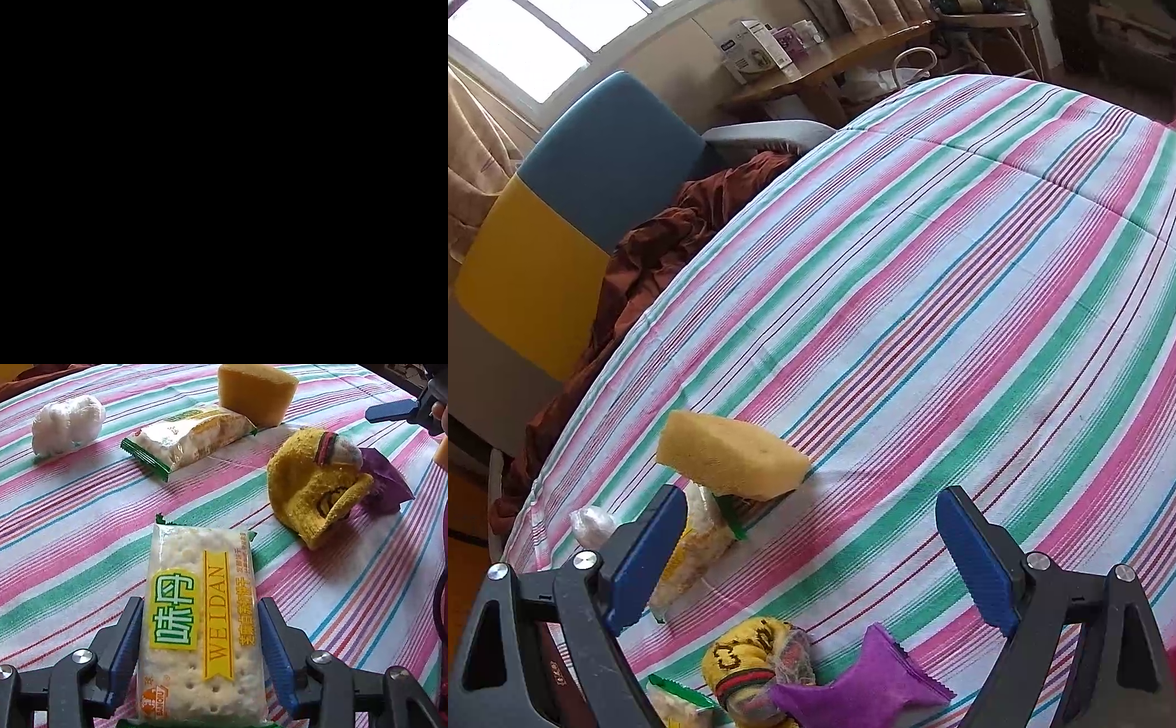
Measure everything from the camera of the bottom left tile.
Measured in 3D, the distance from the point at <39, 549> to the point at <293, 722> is 16.5 cm.
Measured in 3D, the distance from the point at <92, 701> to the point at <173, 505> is 13.2 cm.
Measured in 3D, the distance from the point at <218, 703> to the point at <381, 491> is 16.1 cm.
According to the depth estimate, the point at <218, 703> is 8.5 cm from the camera.
